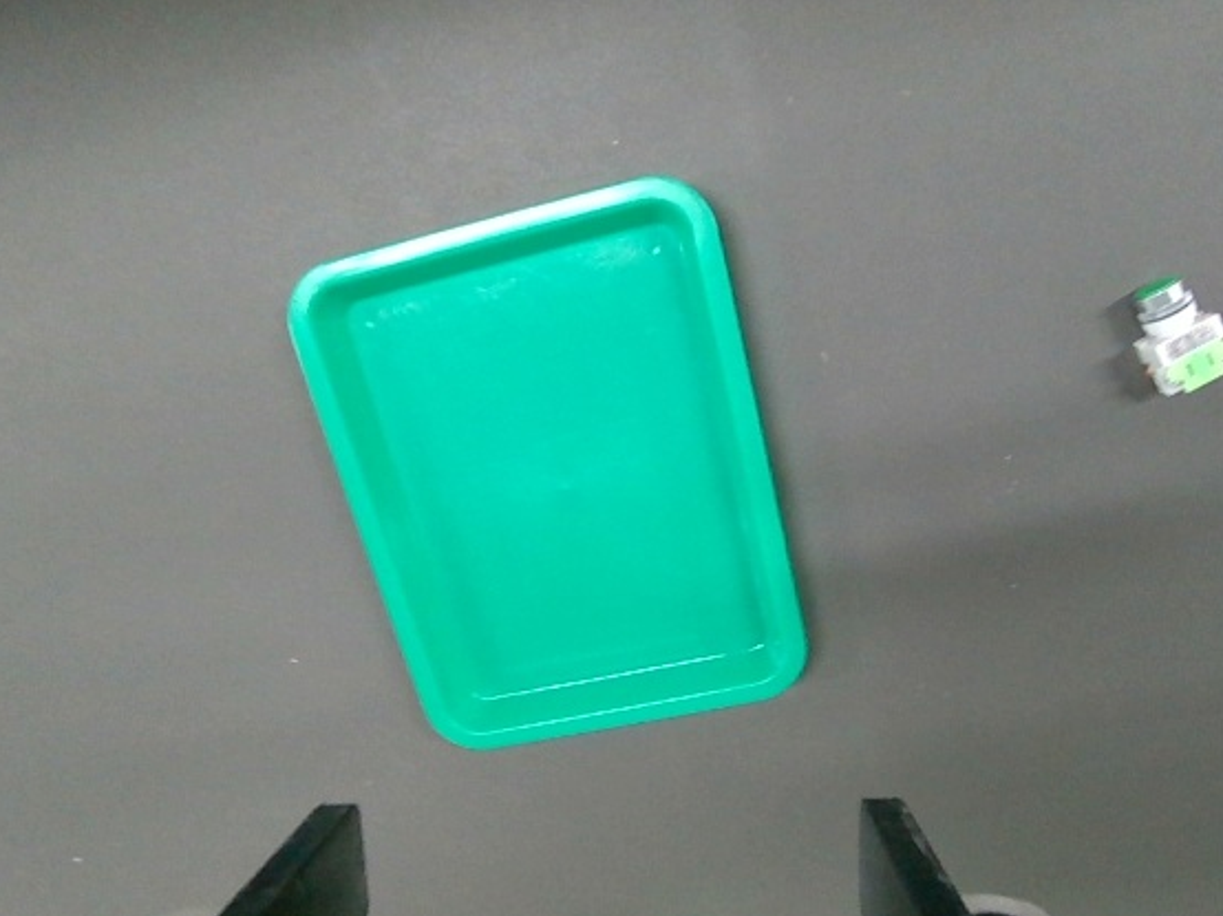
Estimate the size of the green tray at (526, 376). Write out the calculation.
Actual size ≈ 32.9 cm
Edge pixels: (489, 221), (615, 724)
Size in pixels = sqrt((615 - 489)^2 + (724 - 221)^2) = 519 px
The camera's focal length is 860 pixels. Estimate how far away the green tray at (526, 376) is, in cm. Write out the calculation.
Depth = focal length * actual size / size in pixels = 860 * 32.9 / 519 = 54.5 cm
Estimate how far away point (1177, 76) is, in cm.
46.6
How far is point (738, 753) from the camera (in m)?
0.61
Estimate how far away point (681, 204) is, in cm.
47.7
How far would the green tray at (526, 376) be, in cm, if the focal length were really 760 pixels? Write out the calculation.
Depth = focal length * actual size / size in pixels = 760 * 32.9 / 519 = 48.2 cm
